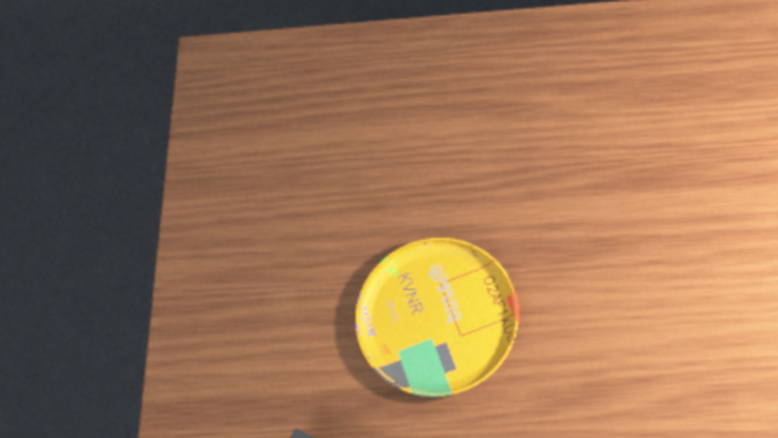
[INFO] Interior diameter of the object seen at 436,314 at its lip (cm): 14.7 centimetres
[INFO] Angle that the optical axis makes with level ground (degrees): 65 deg
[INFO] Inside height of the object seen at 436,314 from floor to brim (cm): 1.1 centimetres
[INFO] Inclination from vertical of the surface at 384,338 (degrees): 90 deg
